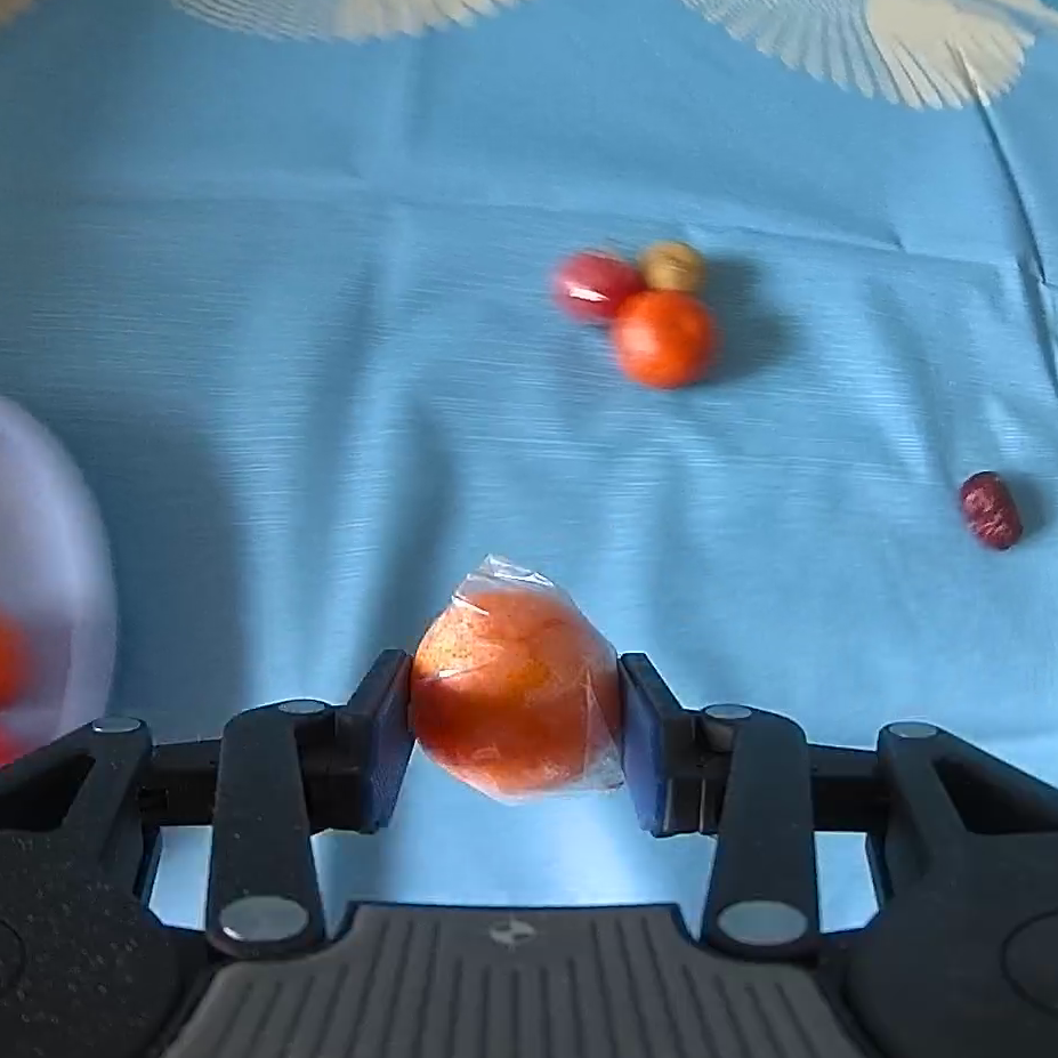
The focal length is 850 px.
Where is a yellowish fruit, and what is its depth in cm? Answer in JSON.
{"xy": [676, 267], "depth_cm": 31.2}
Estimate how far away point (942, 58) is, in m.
0.412
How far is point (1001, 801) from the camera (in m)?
0.076
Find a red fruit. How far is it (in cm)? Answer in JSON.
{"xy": [592, 284], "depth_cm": 30.7}
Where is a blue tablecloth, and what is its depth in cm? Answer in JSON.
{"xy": [316, 345], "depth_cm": 30.9}
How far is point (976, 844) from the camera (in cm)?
6.5
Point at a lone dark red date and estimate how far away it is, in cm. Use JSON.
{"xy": [992, 510], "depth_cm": 28.7}
